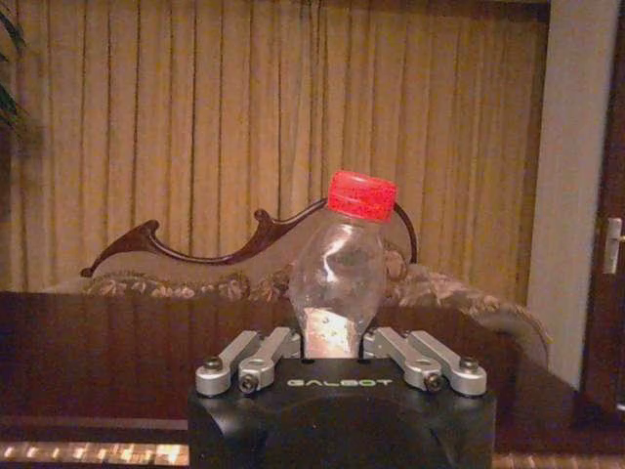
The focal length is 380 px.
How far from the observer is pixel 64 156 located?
238.7cm

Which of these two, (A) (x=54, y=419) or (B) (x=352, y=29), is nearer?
(A) (x=54, y=419)

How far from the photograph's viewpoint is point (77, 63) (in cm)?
234.1

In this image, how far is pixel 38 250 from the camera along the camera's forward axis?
2425 mm

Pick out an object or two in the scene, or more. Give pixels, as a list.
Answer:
- clear plastic bottle (341, 263)

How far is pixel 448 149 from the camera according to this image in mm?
2497

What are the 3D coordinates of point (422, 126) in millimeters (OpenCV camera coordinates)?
(742, -719, 2477)

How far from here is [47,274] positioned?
7.989ft

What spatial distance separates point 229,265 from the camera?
1.945 m

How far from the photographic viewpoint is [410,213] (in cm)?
250.8

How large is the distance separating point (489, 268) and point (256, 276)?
1.642 meters

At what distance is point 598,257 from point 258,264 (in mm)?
1557

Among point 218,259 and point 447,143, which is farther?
point 447,143

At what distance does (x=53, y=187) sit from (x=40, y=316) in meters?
2.163

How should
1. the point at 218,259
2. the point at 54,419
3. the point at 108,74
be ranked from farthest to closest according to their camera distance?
the point at 108,74 → the point at 218,259 → the point at 54,419

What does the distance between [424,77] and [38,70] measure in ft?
7.941

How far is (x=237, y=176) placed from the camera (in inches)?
96.75

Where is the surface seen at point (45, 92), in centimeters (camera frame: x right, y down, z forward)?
(-163.2, -90.0, 234.8)
